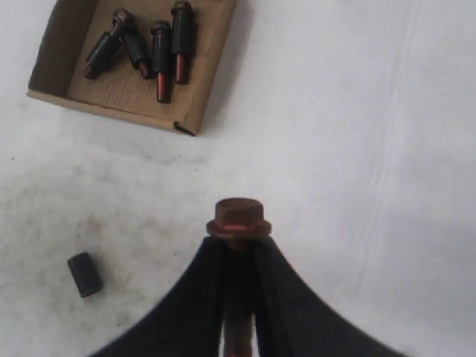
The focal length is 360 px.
The physical length of the loose sleeve comes to roughly 3 cm.
In camera coordinates, the loose sleeve has a depth of 30 cm.
Taking depth into account, the bolt at pixel [238, 217] and the box at pixel [112, 111] are 23 cm apart.
Comparing the box with the bolt, the nearer to the camera is the bolt.
